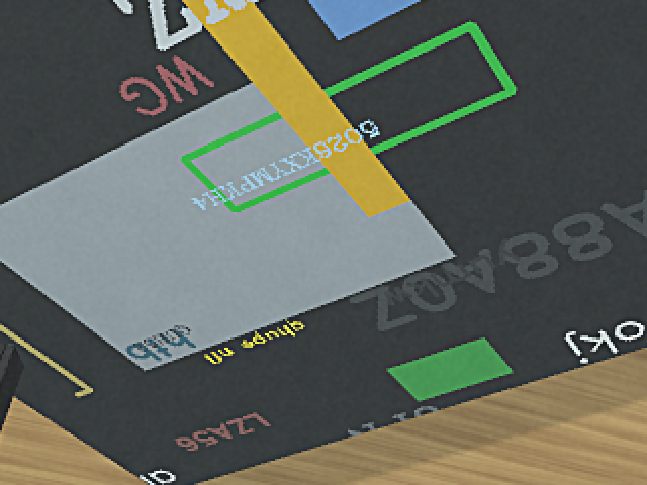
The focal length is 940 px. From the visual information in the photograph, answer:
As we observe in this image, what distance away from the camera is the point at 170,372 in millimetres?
225

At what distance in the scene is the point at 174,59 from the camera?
156 millimetres

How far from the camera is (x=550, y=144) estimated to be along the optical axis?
16.5 centimetres

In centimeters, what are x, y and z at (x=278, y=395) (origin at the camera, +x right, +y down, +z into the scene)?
(-1.1, 3.7, 23.0)

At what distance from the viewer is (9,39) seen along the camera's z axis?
155mm

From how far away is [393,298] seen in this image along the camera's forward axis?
0.200 metres

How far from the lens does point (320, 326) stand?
0.209 metres

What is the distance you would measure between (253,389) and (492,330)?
0.060 meters

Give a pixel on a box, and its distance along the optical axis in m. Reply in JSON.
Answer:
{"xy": [360, 95], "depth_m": 0.160}

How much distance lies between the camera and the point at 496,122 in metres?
0.162

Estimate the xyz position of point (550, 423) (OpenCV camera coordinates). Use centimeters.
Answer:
(6.7, 5.3, 27.7)

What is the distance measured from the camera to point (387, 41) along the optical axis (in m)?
0.151
